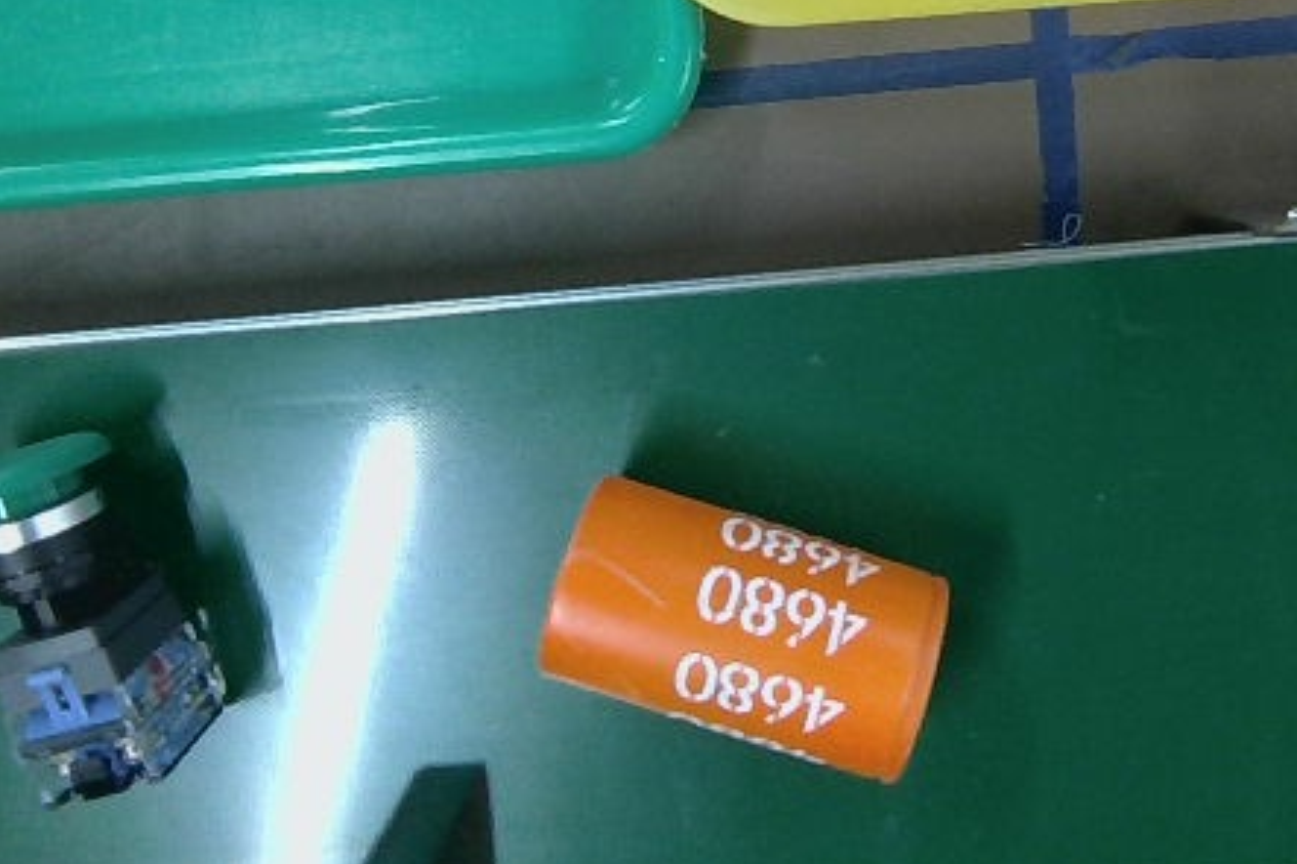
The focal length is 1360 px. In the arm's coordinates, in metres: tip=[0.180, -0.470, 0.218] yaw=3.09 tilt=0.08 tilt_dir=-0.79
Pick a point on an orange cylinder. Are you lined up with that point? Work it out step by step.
Orange cylinder: at (753, 631)
Spot straight below the gripper: (888, 506)
Offset right in the image ≈ -0.029 m
Offset up in the image ≈ -0.020 m
Image right, in the arm's axes = (cos(yaw), sin(yaw)) = (cos(3.09), sin(3.09)) = (-0.999, 0.052)
Image up, in the arm's axes = (-sin(yaw), cos(yaw)) = (-0.052, -0.999)
Move = offset right × image right + offset up × image up = -0.029 × (-0.999, 0.052) + (-0.020) × (-0.052, -0.999) = (0.030, 0.018) m
Target = tip + move = (0.180, -0.470) + (0.030, 0.018) = (0.210, -0.452) m
Length of the move = √(0.030² + 0.018²) = 0.035 m
Lined up (within 0.02 m)? 0.035 ≥ 0.02, so no
